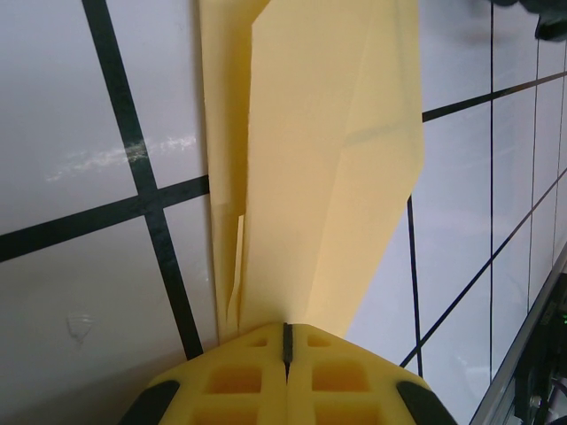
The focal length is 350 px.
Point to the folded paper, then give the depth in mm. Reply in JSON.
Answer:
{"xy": [328, 159], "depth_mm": 101}

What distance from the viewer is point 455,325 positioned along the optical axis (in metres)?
0.190

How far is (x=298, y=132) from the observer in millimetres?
92

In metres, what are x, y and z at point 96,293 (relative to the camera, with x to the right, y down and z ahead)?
(-0.034, 0.014, 0.063)

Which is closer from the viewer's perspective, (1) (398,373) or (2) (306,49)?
(1) (398,373)

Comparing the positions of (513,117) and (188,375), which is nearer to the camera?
(188,375)

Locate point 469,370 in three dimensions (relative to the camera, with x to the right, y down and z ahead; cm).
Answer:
(11.6, 9.7, 21.5)

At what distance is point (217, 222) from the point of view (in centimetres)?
7.9

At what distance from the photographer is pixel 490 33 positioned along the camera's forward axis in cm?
18.2

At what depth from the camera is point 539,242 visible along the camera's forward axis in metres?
0.319

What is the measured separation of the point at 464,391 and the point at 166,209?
224 mm

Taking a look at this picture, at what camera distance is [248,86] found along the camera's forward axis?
0.265 feet

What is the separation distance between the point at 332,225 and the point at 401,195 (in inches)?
1.68

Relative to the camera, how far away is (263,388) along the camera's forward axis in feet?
0.203

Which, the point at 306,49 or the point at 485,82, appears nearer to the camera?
the point at 306,49

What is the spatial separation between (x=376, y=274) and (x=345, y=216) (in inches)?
1.23

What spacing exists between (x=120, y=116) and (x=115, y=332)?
0.132 feet

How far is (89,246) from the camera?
0.061 metres
